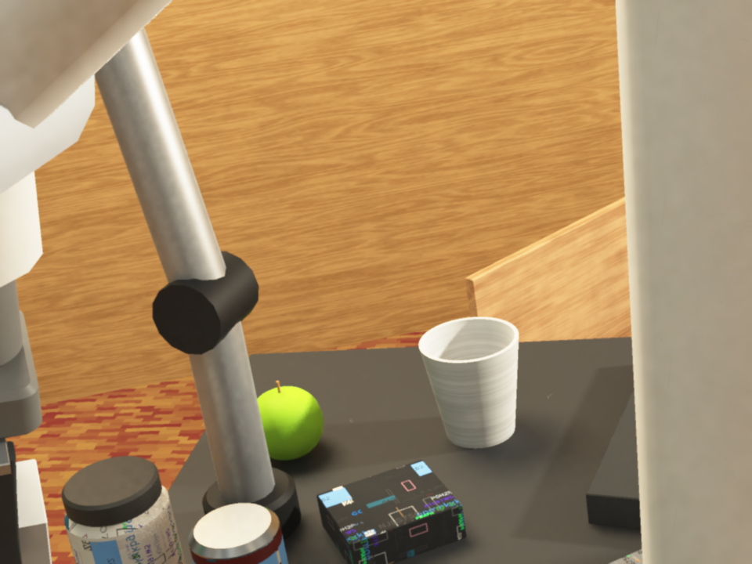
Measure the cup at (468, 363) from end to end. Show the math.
True size: about 10.6 cm
Edge pixels: (468, 318), (468, 447)
Apparent size = 447 - 318 = 129 px
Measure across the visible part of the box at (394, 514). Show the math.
True size: about 9.3 cm
Edge pixels: (330, 537), (452, 495)
Apparent size = sqrt((452 - 330)^2 + (537 - 495)^2) = 129 px
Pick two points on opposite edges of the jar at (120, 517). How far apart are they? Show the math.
True size: about 6.3 cm
Edge pixels: (67, 530), (170, 505)
Apparent size = sqrt((170 - 67)^2 + (530 - 505)^2) = 106 px
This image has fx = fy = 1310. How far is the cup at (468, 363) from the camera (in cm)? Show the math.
Depth = focal length * true size / apparent size = 1310 * 10.6 / 129 = 107.6 cm
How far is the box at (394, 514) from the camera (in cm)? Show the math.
Depth = focal length * true size / apparent size = 1310 * 9.3 / 129 = 94.4 cm
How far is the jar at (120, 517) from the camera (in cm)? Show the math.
Depth = focal length * true size / apparent size = 1310 * 6.3 / 106 = 77.9 cm
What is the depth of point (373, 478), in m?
0.97
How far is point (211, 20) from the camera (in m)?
2.90
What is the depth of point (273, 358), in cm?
125.6
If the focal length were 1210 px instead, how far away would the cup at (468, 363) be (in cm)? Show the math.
Depth = focal length * true size / apparent size = 1210 * 10.6 / 129 = 99.4 cm
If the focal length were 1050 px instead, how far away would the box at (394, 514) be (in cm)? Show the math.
Depth = focal length * true size / apparent size = 1050 * 9.3 / 129 = 75.7 cm
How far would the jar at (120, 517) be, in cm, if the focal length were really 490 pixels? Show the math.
Depth = focal length * true size / apparent size = 490 * 6.3 / 106 = 29.1 cm
